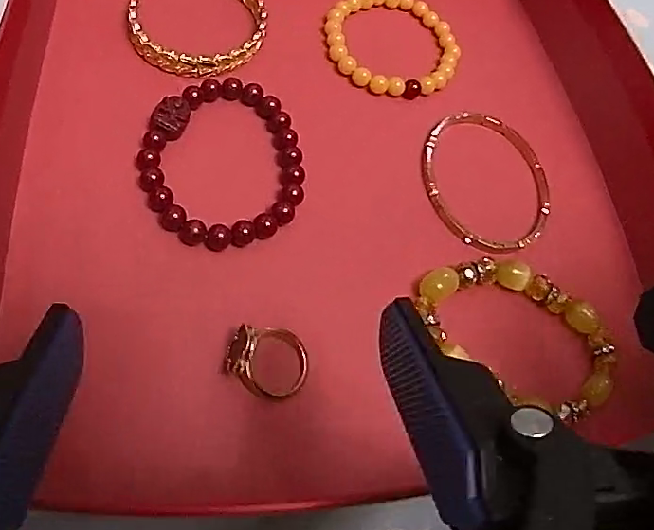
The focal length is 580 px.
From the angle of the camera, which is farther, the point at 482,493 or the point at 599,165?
the point at 599,165

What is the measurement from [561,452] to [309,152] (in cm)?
14.6

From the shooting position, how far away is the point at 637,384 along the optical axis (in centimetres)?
19.6

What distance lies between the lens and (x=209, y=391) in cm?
15.6

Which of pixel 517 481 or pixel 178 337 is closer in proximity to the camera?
pixel 517 481

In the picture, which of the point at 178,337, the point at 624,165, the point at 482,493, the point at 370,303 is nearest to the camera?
the point at 482,493

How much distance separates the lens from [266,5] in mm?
227

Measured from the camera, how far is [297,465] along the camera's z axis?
0.508 feet

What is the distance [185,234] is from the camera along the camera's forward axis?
170 millimetres

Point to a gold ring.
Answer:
[270, 362]

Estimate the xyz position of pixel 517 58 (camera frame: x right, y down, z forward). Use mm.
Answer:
(94, -93, 255)

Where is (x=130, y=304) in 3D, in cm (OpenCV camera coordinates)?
(-5.5, 1.2, 16.0)

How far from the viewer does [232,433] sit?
153 mm

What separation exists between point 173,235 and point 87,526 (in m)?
0.09

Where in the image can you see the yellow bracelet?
(521, 346)

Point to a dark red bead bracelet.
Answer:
(223, 178)

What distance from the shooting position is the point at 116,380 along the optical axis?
0.15 meters

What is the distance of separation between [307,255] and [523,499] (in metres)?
0.12

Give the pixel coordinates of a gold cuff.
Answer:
(196, 20)

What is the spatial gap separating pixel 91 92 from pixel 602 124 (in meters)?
0.21

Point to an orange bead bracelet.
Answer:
(393,44)

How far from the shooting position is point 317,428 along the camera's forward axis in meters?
0.16

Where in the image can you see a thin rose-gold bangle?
(488, 181)
